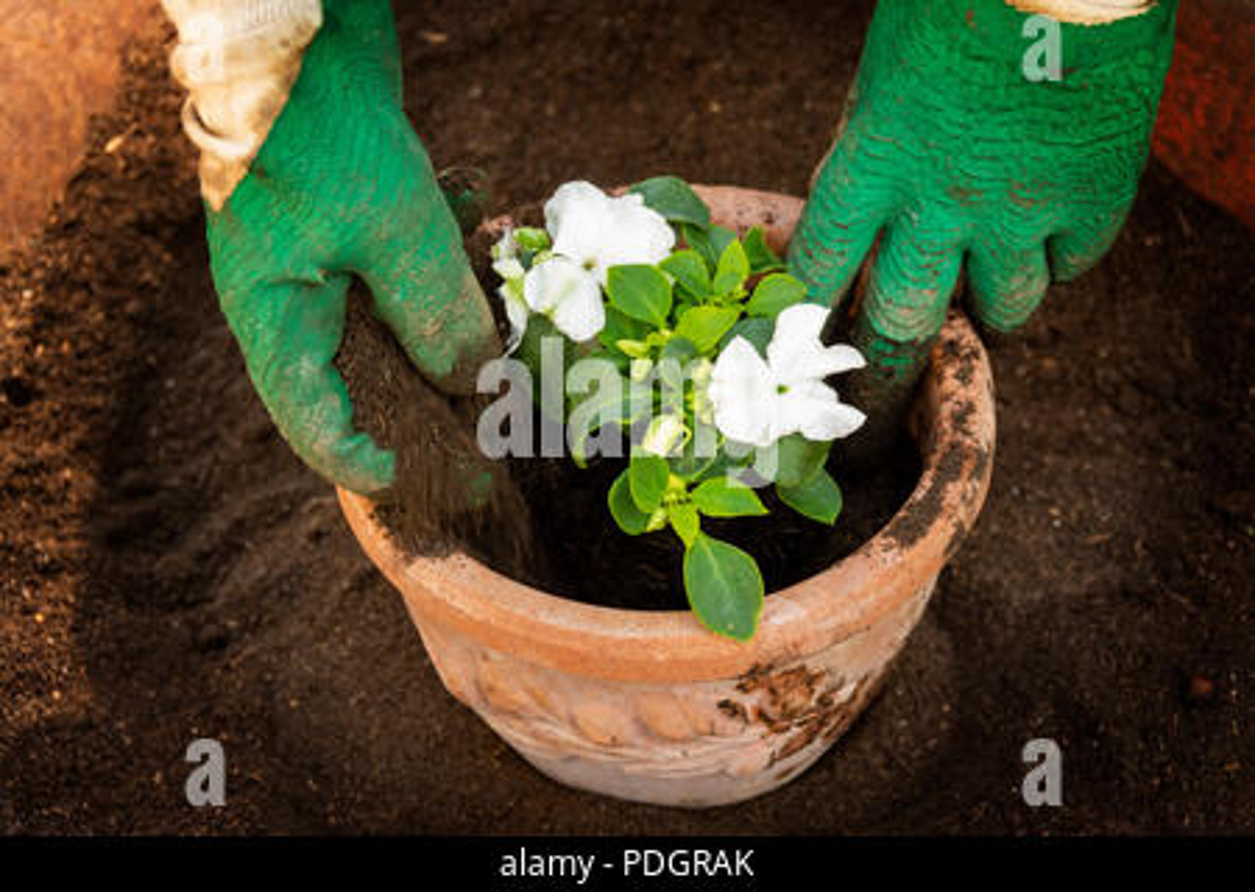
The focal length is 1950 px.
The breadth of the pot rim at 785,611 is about 7 inches.
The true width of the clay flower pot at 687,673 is 7 inches.
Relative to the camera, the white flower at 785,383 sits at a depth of 22 inches.
